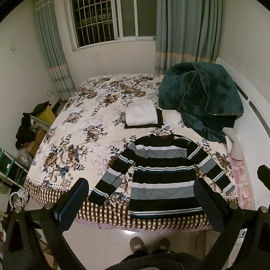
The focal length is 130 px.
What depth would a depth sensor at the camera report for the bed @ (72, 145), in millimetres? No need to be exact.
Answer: 943
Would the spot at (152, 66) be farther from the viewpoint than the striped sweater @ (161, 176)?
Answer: yep
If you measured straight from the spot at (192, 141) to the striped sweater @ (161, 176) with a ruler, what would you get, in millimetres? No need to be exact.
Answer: 357
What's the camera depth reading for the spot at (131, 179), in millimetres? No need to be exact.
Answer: 742
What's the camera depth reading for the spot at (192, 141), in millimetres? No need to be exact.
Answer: 871
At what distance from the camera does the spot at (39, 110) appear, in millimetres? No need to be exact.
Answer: 1522
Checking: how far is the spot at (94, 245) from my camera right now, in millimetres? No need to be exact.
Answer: 785
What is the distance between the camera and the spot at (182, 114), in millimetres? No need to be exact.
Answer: 1044
